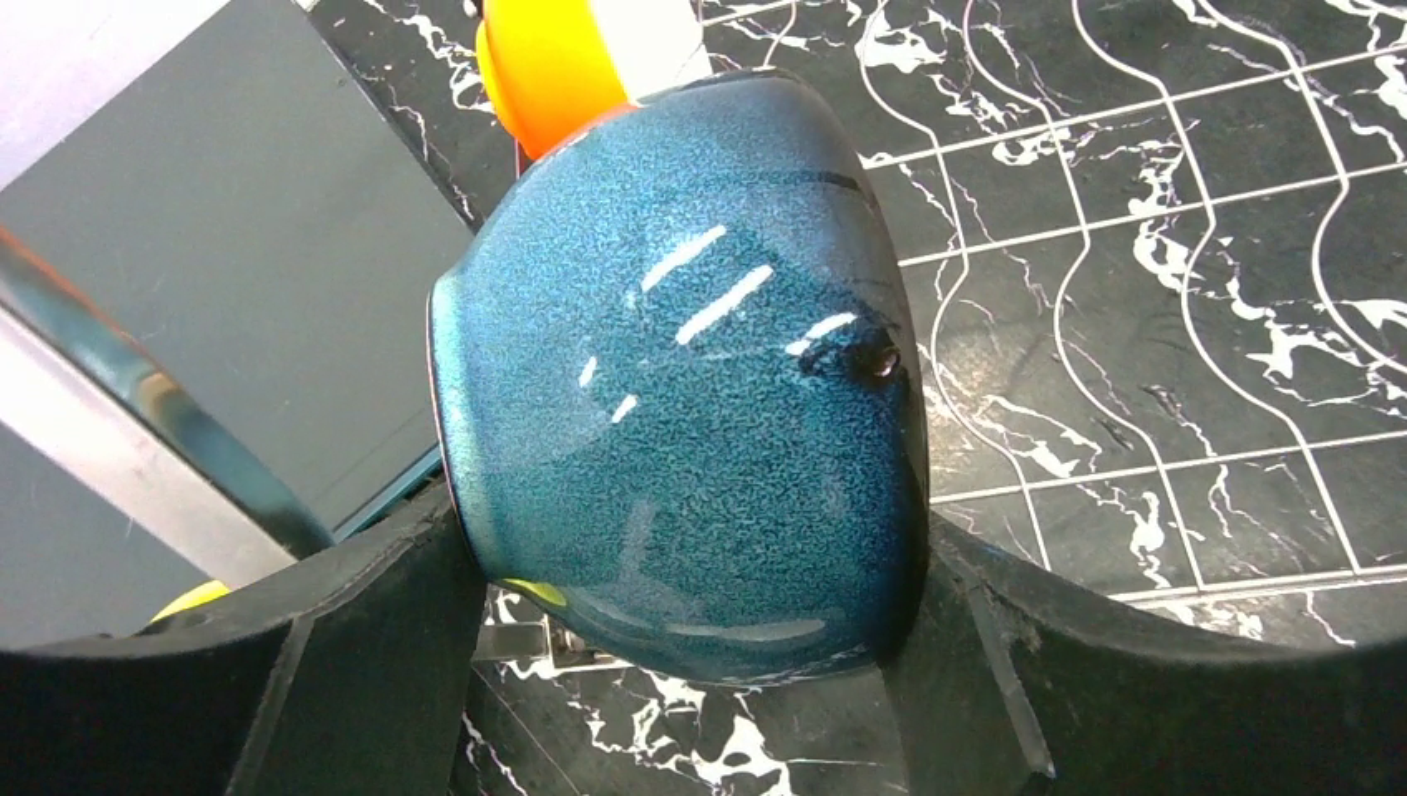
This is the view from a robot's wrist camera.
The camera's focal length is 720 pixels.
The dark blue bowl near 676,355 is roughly 2.7 inches across.
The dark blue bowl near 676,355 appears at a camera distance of 3.7 inches.
